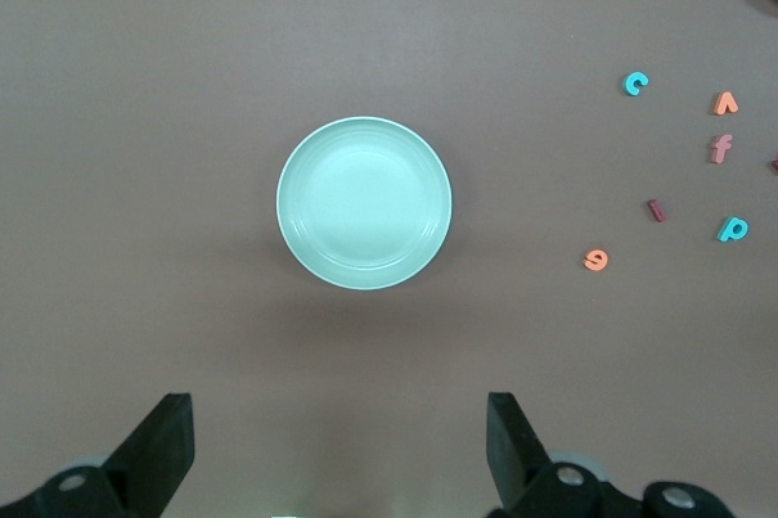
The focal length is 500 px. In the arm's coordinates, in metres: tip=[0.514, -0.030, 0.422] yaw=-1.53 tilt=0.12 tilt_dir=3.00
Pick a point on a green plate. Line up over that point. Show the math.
Green plate: at (364, 193)
Spot straight below the gripper: (372, 192)
Gap right in the image ≈ -0.009 m
Gap up in the image ≈ 0.000 m
Image right, in the arm's axes = (cos(yaw), sin(yaw)) = (cos(-1.53), sin(-1.53)) = (0.041, -0.999)
Image up, in the arm's axes = (-sin(yaw), cos(yaw)) = (0.999, 0.041)
Move = gap right * image right + gap up * image up = -0.009 * (0.041, -0.999) + 0.000 * (0.999, 0.041) = (0.000, 0.009) m
Goal = tip + move = (0.514, -0.030) + (0.000, 0.009) = (0.514, -0.021) m
Distance to move = sqrt(0.000^2 + 0.009^2) = 0.009 m
Lined up before moving (within 0.02 m)? 0.009 < 0.02, so yes
